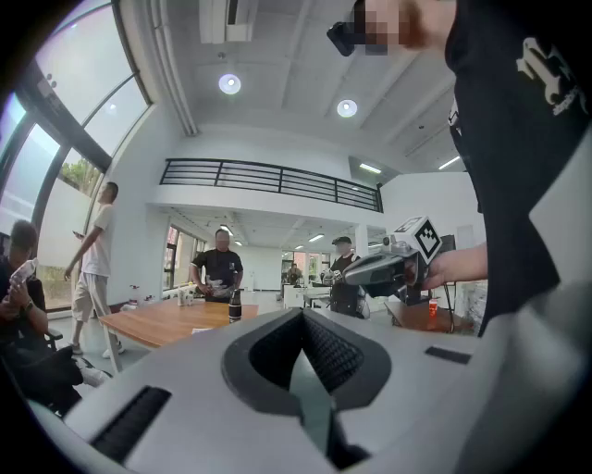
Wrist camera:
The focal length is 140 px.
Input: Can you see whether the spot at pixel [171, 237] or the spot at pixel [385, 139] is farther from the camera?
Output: The spot at pixel [385, 139].
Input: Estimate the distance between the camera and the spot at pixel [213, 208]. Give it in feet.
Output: 9.2 feet.
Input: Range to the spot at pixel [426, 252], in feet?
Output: 0.6 feet.
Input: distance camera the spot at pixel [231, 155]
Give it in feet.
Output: 10.6 feet.
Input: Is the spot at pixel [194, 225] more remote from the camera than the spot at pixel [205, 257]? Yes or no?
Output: Yes.
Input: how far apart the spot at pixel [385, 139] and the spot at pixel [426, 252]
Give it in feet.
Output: 22.1 feet.
